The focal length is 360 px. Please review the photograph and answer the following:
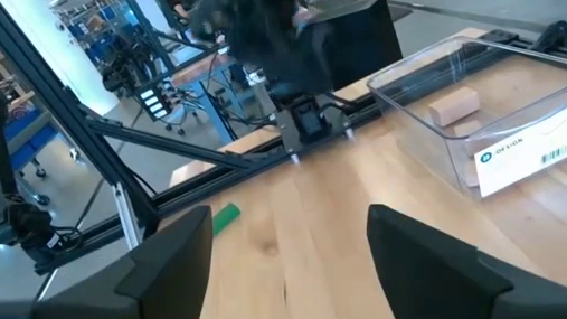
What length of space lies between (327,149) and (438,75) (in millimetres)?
227

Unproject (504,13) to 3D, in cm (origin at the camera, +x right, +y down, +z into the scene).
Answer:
(157.7, -103.9, 263.7)

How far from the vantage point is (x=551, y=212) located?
0.369m

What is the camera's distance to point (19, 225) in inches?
25.44

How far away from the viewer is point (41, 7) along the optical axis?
4132 millimetres

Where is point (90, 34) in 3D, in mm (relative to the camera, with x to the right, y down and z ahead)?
(-2451, -1586, 4373)

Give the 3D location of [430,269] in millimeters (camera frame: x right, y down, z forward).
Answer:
(30, 22, 76)

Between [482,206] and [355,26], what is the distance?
2.175 meters

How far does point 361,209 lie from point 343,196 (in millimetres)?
44

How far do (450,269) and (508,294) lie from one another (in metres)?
0.011

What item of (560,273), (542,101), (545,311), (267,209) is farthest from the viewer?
(267,209)

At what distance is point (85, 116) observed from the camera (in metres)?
0.579

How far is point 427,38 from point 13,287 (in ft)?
11.747

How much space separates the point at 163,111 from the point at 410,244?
199.0 cm

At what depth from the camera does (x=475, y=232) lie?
385mm

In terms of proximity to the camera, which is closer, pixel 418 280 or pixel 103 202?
pixel 418 280

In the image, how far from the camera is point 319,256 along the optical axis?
447 mm

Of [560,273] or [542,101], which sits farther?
[542,101]

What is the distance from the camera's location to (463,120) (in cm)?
53.8

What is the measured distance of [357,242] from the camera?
441 mm

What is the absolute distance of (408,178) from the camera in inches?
19.44

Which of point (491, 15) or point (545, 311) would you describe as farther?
point (491, 15)

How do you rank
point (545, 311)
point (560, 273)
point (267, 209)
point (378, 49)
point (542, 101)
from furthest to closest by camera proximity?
1. point (378, 49)
2. point (267, 209)
3. point (542, 101)
4. point (560, 273)
5. point (545, 311)
